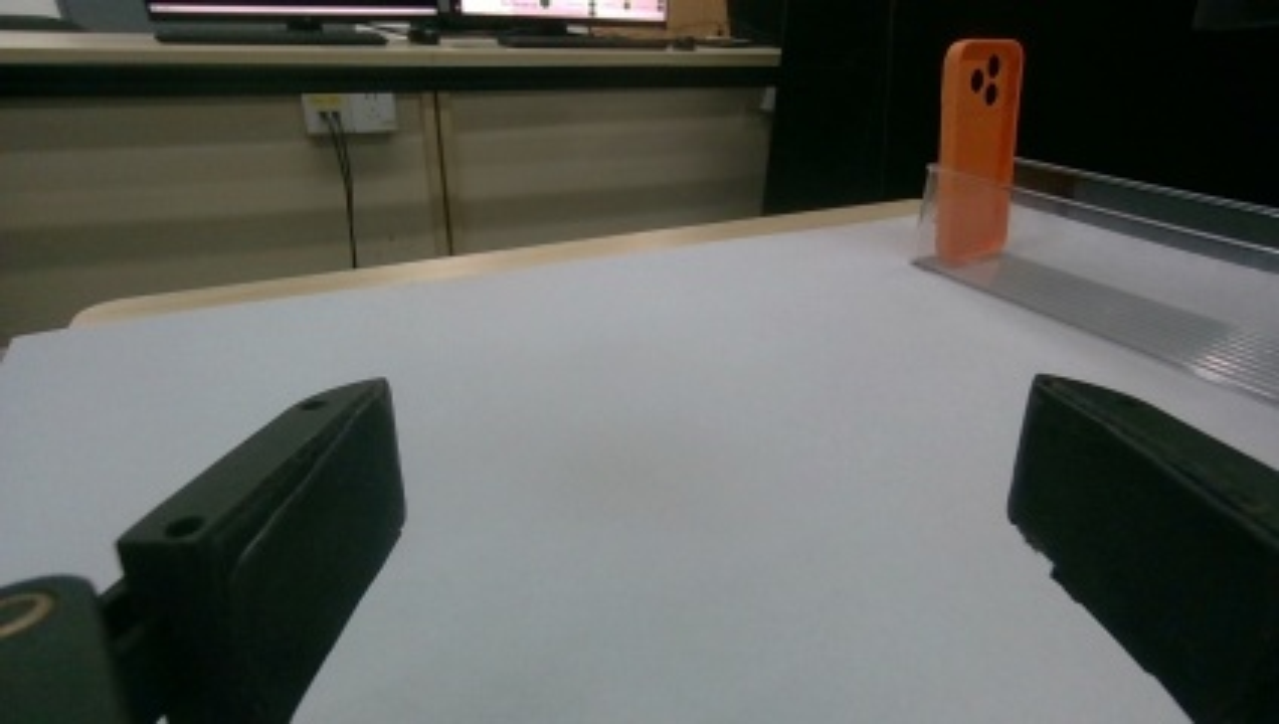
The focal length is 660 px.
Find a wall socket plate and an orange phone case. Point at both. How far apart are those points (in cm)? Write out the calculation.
Wall socket plate: at (366, 110), depth ≈ 131.4 cm
Orange phone case: at (984, 61), depth ≈ 46.3 cm
Difference in the image plane ≈ 85.1 cm
Depth difference = 131.4 - 46.3 = 85.1 cm
Straight-line distance = sqrt(difference in the image plane^2 + depth difference^2) = sqrt(85.1^2 + 85.1^2) = 120.3 cm
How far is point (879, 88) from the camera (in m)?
1.469
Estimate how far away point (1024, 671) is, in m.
0.190
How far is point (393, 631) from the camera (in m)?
0.194
